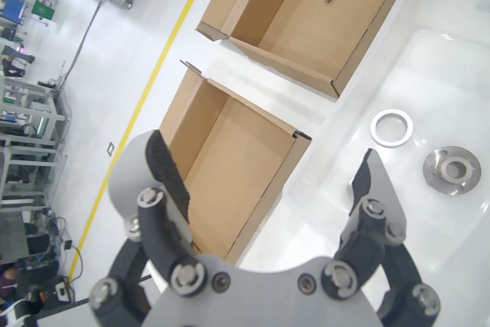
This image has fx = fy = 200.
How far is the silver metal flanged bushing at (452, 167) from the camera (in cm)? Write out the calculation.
Physical size ~ 5.6 cm
Edges: (452, 146), (452, 195)
Size in the image = 195 - 146 = 49 px
Distance = focal length * physical size / size in the image = 200 * 5.6 / 49 = 22.9 cm
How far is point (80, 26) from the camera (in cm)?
322.7
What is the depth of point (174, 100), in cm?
60.2
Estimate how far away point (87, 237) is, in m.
2.159
